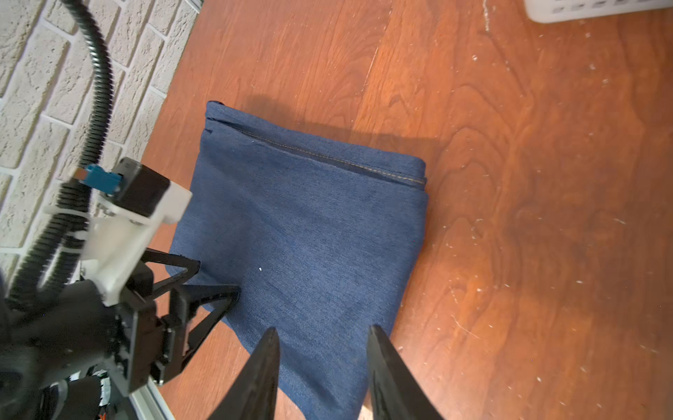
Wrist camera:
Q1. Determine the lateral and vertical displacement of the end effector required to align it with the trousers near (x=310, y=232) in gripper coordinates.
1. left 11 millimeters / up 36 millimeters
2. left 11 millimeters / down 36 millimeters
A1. 2. left 11 millimeters / down 36 millimeters

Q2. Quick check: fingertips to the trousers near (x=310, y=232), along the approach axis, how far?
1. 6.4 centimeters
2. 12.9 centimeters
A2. 2. 12.9 centimeters

